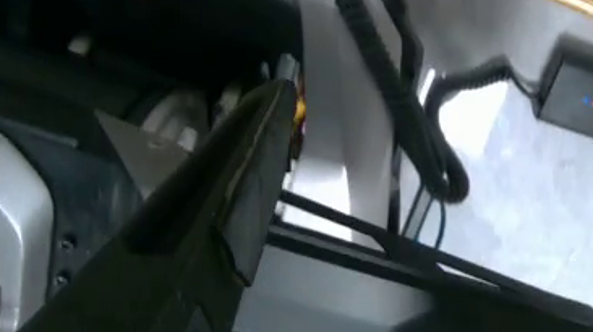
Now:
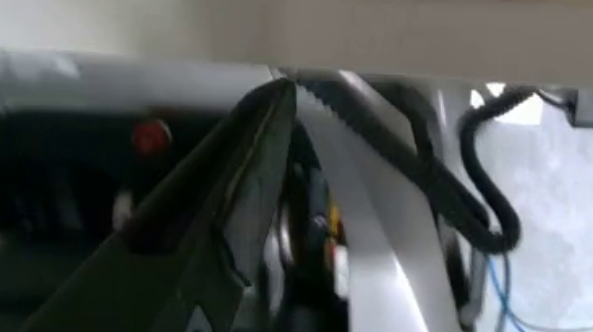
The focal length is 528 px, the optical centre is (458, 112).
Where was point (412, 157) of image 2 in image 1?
[393, 76]
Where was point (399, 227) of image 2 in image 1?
[357, 141]
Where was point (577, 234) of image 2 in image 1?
[508, 228]
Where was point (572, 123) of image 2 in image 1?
[537, 116]
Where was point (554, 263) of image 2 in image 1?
[478, 251]
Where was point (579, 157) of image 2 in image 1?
[531, 153]
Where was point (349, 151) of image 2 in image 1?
[336, 49]
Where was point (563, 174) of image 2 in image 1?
[512, 164]
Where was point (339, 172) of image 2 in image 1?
[319, 68]
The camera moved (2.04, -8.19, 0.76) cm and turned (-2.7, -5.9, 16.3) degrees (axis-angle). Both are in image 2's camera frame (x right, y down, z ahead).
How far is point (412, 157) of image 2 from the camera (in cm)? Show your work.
Match in image 1: (393, 76)
Lens distortion: small
Without the rotation = (393, 76) rotated by (2.7, 5.9, -16.3) degrees = (436, 64)
Disparity in y = 64 - 157 = -93 px
Pixels from centre = 64 - 112 = -48 px
Depth = (focal length × move down - pixels from centre × move ahead) / disparity = (528 × (-8.19) - (-48) × 0.76) / (-93) = (-4324.32 - (-36.48)) / (-93) = -4287.84 / (-93) = 46.1 cm
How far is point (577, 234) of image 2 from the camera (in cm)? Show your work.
Match in image 1: (508, 228)
Lens distortion: small
Without the rotation = (508, 228) rotated by (2.7, 5.9, -16.3) degrees = (590, 178)
Disparity in y = 178 - 234 = -56 px
Pixels from centre = 178 - 112 = 66 px
Depth = (focal length × move down - pixels from centre × move ahead) / disparity = (528 × (-8.19) - 66 × 0.76) / (-56) = (-4324.32 - 50.16) / (-56) = -4374.48 / (-56) = 78.1 cm
